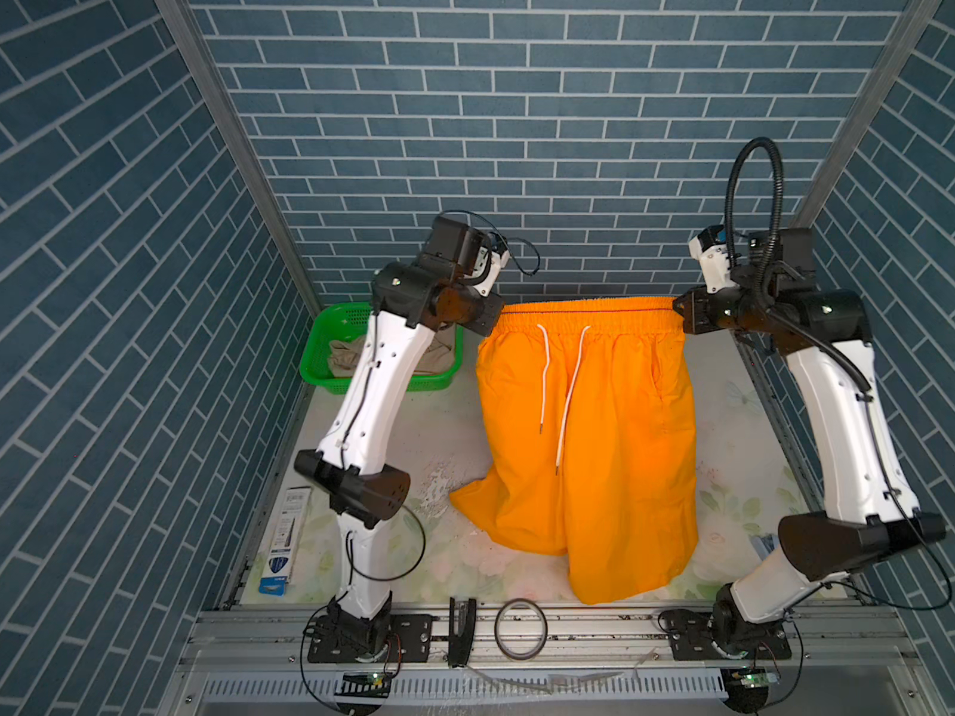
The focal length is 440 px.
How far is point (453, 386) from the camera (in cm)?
111.5
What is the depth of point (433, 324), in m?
0.534
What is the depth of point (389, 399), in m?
0.509
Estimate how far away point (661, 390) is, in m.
0.747
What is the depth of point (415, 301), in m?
0.486
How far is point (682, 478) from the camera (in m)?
0.797
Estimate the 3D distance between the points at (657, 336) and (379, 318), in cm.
45.4
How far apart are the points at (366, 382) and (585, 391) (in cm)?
37.7
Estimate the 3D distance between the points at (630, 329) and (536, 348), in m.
0.162
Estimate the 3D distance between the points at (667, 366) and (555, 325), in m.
0.198
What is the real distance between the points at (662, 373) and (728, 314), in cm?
17.4
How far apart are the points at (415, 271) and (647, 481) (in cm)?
54.8
